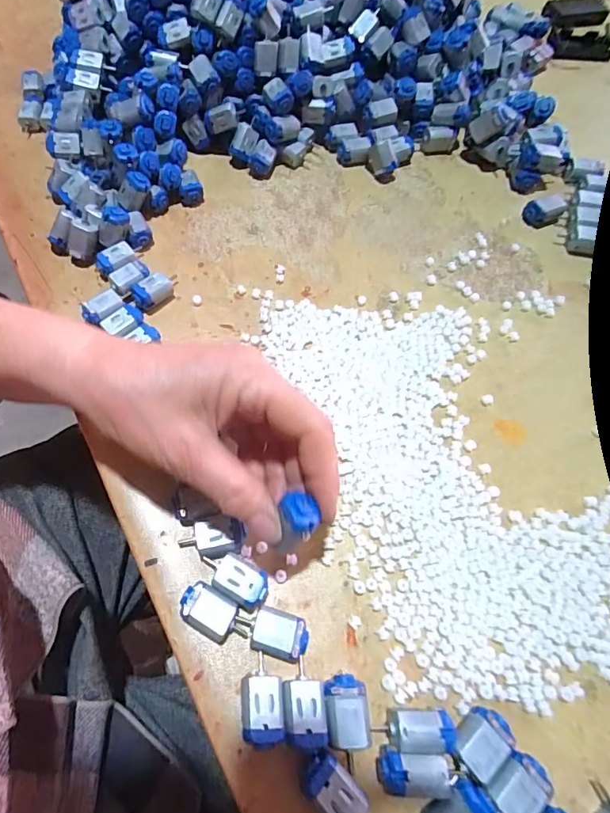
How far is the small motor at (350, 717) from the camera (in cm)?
21.5
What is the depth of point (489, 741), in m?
0.204
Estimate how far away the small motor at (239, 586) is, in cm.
24.3
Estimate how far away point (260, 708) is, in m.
0.207
